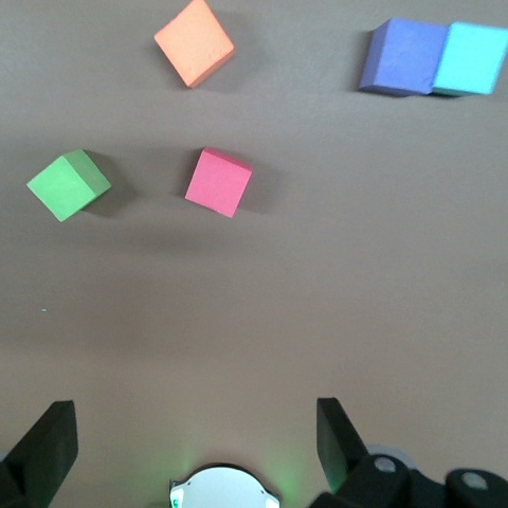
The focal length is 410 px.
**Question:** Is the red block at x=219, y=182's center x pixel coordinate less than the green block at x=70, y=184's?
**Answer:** No

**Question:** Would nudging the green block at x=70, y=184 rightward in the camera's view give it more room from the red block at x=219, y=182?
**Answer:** No

